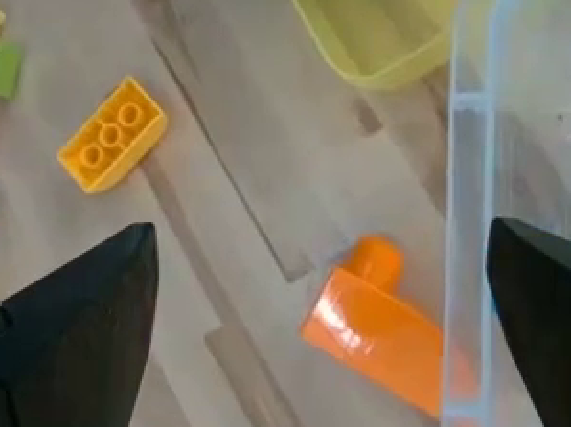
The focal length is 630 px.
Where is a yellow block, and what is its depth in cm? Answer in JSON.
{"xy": [121, 131], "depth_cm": 35.4}
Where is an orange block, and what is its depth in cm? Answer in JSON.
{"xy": [365, 326], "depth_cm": 29.0}
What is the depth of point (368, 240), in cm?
30.5
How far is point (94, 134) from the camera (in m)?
0.363
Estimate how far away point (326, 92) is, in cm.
34.2
